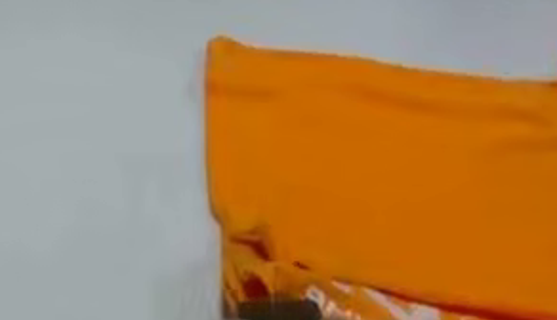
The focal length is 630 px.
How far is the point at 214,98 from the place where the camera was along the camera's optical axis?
0.431 metres

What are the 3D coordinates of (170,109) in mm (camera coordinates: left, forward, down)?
(72, 411, -33)

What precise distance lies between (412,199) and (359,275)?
0.261 ft

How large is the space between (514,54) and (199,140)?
1.136ft

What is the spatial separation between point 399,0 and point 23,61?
1.277 ft

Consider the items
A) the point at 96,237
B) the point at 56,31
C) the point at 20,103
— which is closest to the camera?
the point at 96,237

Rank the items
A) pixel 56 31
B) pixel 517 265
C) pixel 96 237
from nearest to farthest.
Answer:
pixel 96 237 → pixel 517 265 → pixel 56 31

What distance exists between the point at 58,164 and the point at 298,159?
0.144m

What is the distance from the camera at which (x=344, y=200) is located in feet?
1.202

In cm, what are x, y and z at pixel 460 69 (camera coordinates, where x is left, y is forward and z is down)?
(-15.4, 54.2, -7.7)

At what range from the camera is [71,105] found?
0.394 meters

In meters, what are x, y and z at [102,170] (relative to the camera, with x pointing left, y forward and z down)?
(0.100, 0.349, 0.006)

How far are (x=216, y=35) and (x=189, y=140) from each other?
15.2 cm

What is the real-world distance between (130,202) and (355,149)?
15.4 centimetres

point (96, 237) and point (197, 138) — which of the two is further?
point (197, 138)

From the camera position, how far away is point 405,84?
48.5 centimetres

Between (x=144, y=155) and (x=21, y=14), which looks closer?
(x=144, y=155)

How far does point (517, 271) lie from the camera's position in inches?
13.54

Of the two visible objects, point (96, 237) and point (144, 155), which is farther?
point (144, 155)

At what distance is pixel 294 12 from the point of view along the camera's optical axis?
1.893ft

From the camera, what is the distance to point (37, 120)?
14.74 inches

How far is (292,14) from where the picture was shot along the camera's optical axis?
57.2 centimetres

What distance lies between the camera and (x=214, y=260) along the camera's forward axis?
311 millimetres
